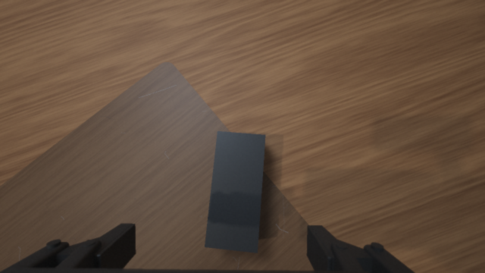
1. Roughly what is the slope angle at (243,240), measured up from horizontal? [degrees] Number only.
0
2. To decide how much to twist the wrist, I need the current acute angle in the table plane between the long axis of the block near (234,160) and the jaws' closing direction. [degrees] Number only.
85
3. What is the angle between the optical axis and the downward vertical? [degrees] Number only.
11
